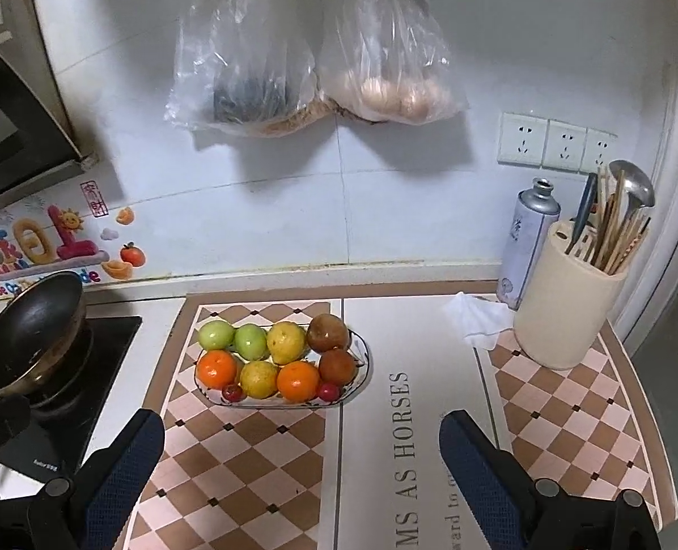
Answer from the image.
point 262,246 or point 342,484 nearer to camera
That's point 342,484.

